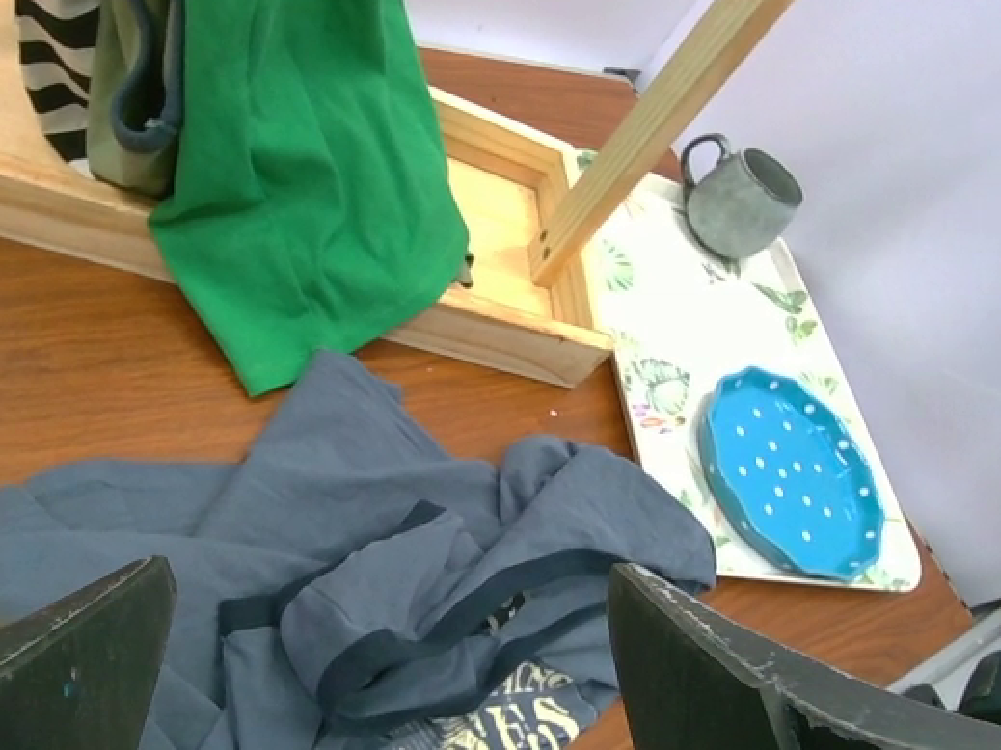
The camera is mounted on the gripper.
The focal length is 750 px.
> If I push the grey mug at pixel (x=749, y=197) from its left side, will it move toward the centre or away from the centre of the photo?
away from the centre
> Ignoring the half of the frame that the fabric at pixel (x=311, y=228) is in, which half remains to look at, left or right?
right
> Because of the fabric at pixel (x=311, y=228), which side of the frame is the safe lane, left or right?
right
